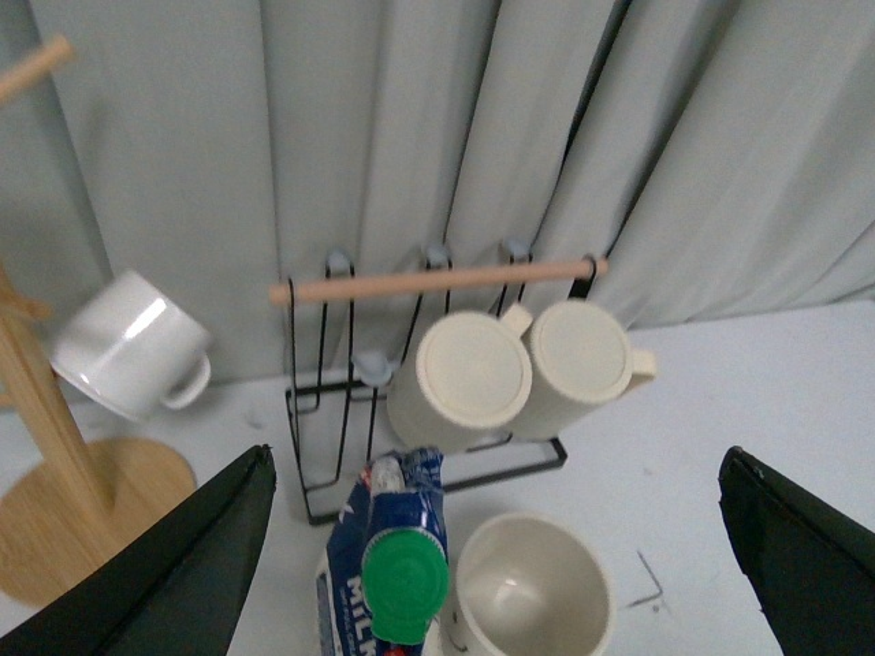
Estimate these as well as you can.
Please determine the vector pointing from the gripper's fingertips to the cup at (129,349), with components in m along the camera axes (x right, y down, z forward). [-0.181, -0.014, 0.201]
